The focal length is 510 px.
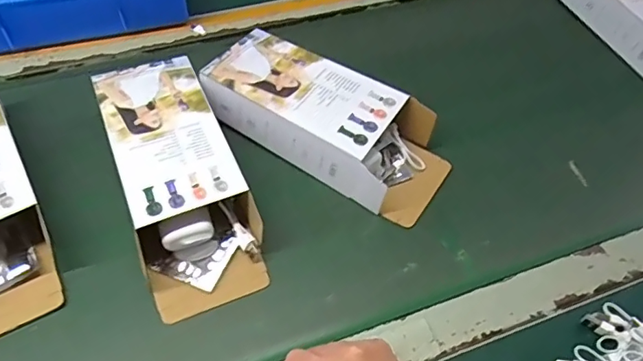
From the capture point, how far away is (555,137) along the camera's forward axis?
0.81 m

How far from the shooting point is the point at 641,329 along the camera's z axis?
397mm

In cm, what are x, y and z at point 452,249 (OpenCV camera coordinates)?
(12.3, 6.5, 48.4)

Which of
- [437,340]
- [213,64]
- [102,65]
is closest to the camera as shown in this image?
[437,340]

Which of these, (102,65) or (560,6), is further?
(560,6)

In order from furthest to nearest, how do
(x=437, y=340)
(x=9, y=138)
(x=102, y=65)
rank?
(x=102, y=65)
(x=9, y=138)
(x=437, y=340)

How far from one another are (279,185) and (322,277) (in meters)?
0.11

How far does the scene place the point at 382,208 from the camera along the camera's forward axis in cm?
49.2

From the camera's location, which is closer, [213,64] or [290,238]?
[290,238]

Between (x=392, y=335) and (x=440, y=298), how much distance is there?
2.09 inches

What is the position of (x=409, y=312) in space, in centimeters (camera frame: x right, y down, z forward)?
(7.4, 11.0, 42.8)

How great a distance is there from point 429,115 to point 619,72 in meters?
0.34

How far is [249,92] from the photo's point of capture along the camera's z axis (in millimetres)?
504

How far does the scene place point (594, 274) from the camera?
45.3 centimetres

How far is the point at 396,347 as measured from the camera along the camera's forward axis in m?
0.41

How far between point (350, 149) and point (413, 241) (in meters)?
0.10

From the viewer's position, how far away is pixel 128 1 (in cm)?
57.7

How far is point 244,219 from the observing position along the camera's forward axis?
0.47 meters

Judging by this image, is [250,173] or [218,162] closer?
[218,162]

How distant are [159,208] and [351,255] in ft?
0.55

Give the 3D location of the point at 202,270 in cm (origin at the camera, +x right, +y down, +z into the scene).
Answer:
(-10.2, 7.7, 44.2)

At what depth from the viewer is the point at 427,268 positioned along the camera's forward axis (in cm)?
45.5

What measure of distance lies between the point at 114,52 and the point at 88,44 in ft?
0.10
